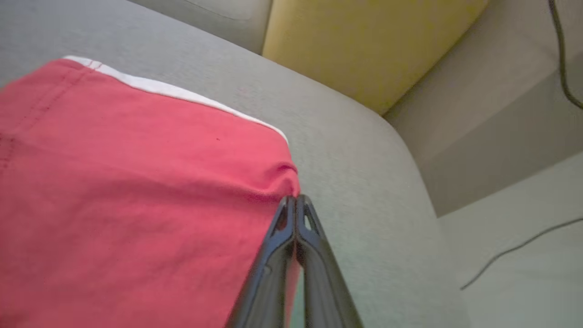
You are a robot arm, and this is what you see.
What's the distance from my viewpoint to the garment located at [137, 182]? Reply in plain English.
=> The depth is 0.142 metres.
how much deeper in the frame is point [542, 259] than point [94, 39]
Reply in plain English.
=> Point [542, 259] sits 0.188 metres further back.
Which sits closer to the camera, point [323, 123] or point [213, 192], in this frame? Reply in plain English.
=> Point [213, 192].
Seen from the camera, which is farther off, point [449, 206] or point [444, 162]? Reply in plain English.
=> Point [449, 206].
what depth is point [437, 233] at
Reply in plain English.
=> Somewhere near 0.307 metres.
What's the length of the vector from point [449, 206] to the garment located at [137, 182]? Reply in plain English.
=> About 0.585 metres apart.
